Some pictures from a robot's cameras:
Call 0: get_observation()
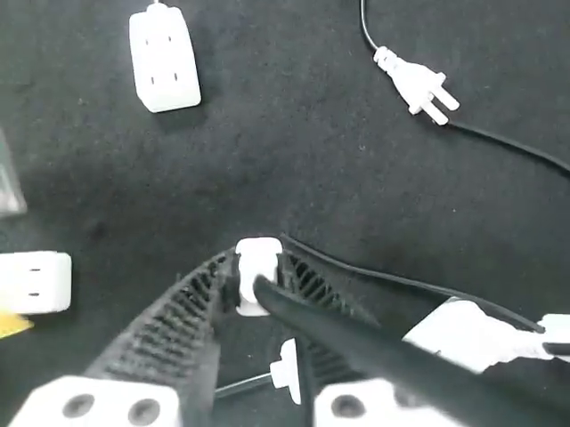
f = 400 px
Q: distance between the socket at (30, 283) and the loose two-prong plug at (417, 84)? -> About 0.218 metres.
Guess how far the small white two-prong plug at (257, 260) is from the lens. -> About 0.127 metres.
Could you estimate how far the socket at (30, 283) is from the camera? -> About 0.197 metres.
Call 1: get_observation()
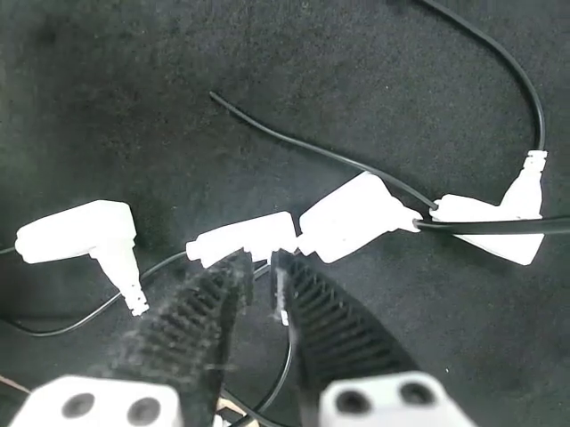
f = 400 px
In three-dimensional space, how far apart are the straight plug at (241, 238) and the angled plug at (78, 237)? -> About 0.078 metres.
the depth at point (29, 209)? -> About 0.219 metres.
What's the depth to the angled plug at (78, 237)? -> About 0.194 metres.
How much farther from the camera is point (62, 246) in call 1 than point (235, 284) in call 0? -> 0.076 metres.
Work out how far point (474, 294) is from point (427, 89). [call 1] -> About 0.125 metres.
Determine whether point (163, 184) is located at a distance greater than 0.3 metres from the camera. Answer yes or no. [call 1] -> No.
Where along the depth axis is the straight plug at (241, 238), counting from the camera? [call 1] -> About 0.211 metres.
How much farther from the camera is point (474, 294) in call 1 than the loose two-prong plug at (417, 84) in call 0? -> 0.034 metres.
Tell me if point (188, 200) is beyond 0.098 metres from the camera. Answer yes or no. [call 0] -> Yes.
